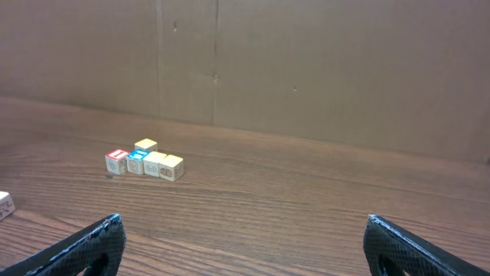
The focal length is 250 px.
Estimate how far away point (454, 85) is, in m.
0.518
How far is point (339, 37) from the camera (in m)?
0.520
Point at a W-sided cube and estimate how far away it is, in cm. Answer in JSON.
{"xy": [115, 157], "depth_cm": 41.8}
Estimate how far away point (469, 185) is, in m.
0.487
